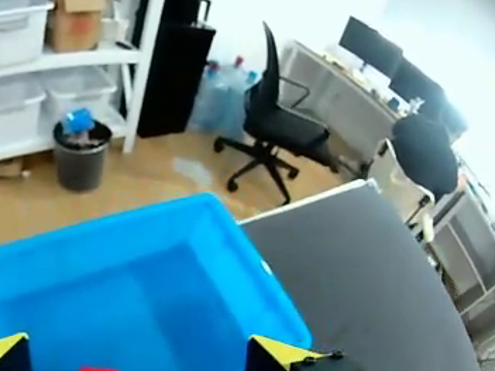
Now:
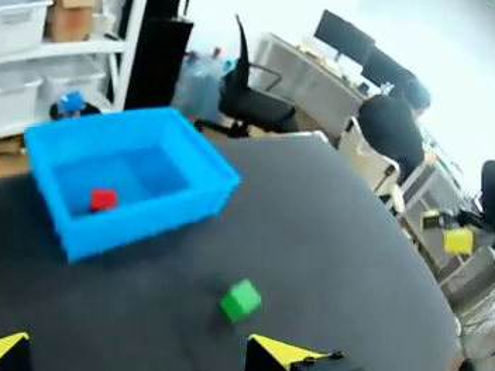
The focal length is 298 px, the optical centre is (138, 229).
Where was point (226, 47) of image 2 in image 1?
[249, 56]
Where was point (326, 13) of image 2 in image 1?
[351, 20]
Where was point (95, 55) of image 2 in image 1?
[106, 66]
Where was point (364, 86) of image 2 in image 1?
[394, 102]
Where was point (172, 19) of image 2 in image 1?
[192, 25]
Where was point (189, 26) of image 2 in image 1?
[211, 33]
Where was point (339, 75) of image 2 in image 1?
[367, 88]
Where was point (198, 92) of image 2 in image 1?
[219, 107]
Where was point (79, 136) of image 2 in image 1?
[61, 253]
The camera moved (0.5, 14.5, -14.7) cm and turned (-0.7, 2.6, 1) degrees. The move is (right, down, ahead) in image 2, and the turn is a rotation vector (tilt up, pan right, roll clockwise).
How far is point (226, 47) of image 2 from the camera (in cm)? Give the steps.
Same point in image 1: (249, 56)
Lens distortion: too large to triangulate
Estimated depth ≈ 200.1 cm
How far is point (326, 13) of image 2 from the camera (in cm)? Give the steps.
Same point in image 1: (351, 20)
Lens distortion: too large to triangulate
Estimated depth ≈ 186.0 cm
